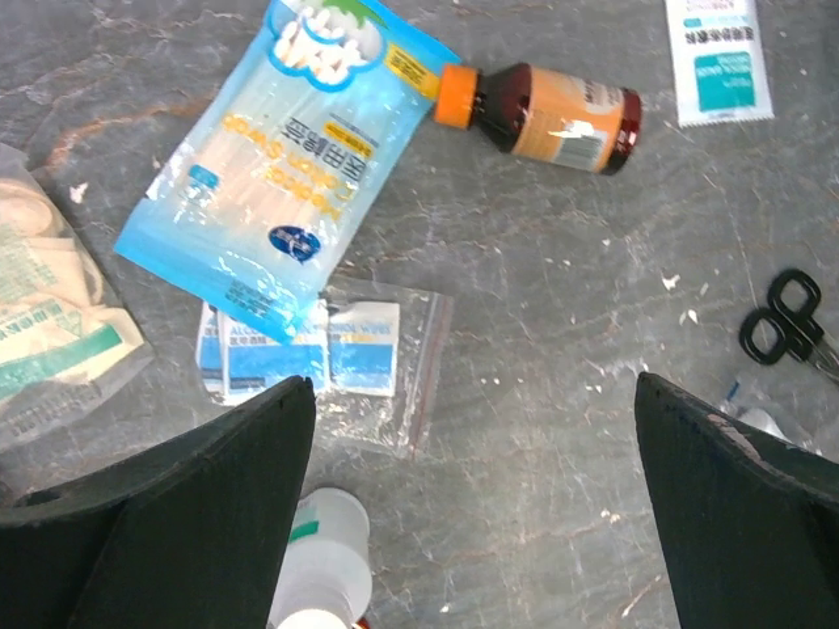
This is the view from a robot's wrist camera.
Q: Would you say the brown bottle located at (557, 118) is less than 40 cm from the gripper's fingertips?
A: yes
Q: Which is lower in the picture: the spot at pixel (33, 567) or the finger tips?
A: the spot at pixel (33, 567)
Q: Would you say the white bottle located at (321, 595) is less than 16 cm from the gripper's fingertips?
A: yes
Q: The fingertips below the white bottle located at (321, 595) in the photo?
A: no
